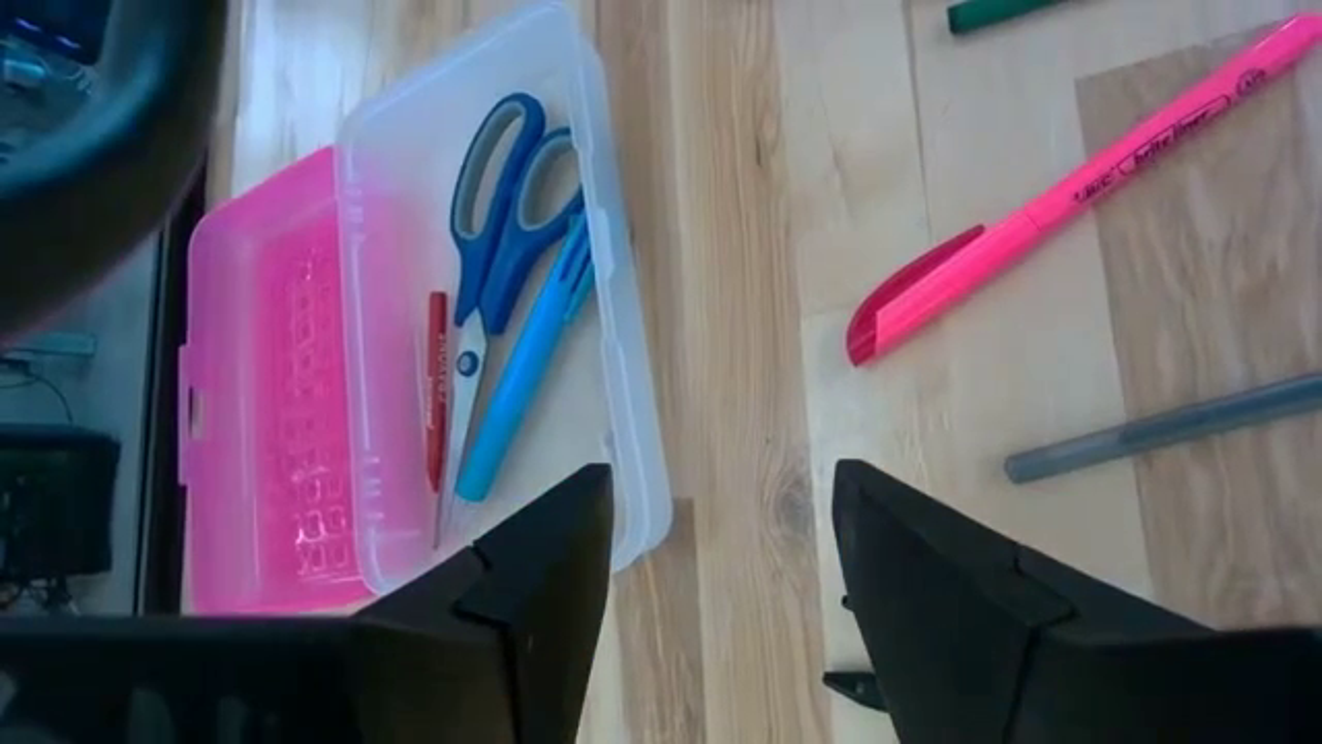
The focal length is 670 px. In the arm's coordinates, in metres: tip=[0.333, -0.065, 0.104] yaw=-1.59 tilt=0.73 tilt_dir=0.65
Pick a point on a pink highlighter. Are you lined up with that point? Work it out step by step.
Pink highlighter: pixel (1073, 199)
Going straight down, the gripper lands at: (876, 504)
Error right in the image ~ 0.060 m
Error up in the image ~ 0.080 m
Image right, in the arm's axes = (cos(yaw), sin(yaw)) = (cos(-1.59), sin(-1.59)) = (-0.019, -1.000)
Image up, in the arm's axes = (-sin(yaw), cos(yaw)) = (1.000, -0.019)
Move = error right * image right + error up * image up = 0.060 * (-0.019, -1.000) + 0.080 * (1.000, -0.019) = (0.079, -0.062) m
Target = tip + move = (0.333, -0.065) + (0.079, -0.062) = (0.412, -0.127) m
Distance to move = sqrt(0.079**2 + (-0.062)**2) = 0.100 m
Lined up (within 0.02 m)? 0.100 >= 0.02, so no
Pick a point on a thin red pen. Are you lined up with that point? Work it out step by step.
Thin red pen: pixel (436, 387)
Going straight down, the gripper lands at: (876, 504)
Error right in the image ~ -0.183 m
Error up in the image ~ 0.051 m
Image right, in the arm's axes = (cos(yaw), sin(yaw)) = (cos(-1.59), sin(-1.59)) = (-0.019, -1.000)
Image up, in the arm's axes = (-sin(yaw), cos(yaw)) = (1.000, -0.019)
Move = error right * image right + error up * image up = -0.183 * (-0.019, -1.000) + 0.051 * (1.000, -0.019) = (0.054, 0.182) m
Target = tip + move = (0.333, -0.065) + (0.054, 0.182) = (0.387, 0.117) m
Distance to move = sqrt(0.054**2 + 0.182**2) = 0.190 m
Lined up (within 0.02 m)? 0.190 >= 0.02, so no
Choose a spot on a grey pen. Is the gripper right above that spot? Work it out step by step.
Grey pen: pixel (1161, 426)
Going straight down, the gripper lands at: (876, 504)
Error right in the image ~ 0.074 m
Error up in the image ~ 0.018 m
Image right, in the arm's axes = (cos(yaw), sin(yaw)) = (cos(-1.59), sin(-1.59)) = (-0.019, -1.000)
Image up, in the arm's axes = (-sin(yaw), cos(yaw)) = (1.000, -0.019)
Move = error right * image right + error up * image up = 0.074 * (-0.019, -1.000) + 0.018 * (1.000, -0.019) = (0.017, -0.074) m
Target = tip + move = (0.333, -0.065) + (0.017, -0.074) = (0.350, -0.139) m
Distance to move = sqrt(0.017**2 + (-0.074)**2) = 0.076 m
Lined up (within 0.02 m)? 0.076 >= 0.02, so no
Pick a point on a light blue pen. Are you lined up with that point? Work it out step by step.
Light blue pen: pixel (527, 358)
Going straight down, the gripper lands at: (876, 504)
Error right in the image ~ -0.127 m
Error up in the image ~ 0.057 m
Image right, in the arm's axes = (cos(yaw), sin(yaw)) = (cos(-1.59), sin(-1.59)) = (-0.019, -1.000)
Image up, in the arm's axes = (-sin(yaw), cos(yaw)) = (1.000, -0.019)
Move = error right * image right + error up * image up = -0.127 * (-0.019, -1.000) + 0.057 * (1.000, -0.019) = (0.059, 0.126) m
Target = tip + move = (0.333, -0.065) + (0.059, 0.126) = (0.392, 0.061) m
Distance to move = sqrt(0.059**2 + 0.126**2) = 0.139 m
Lined up (within 0.02 m)? 0.139 >= 0.02, so no
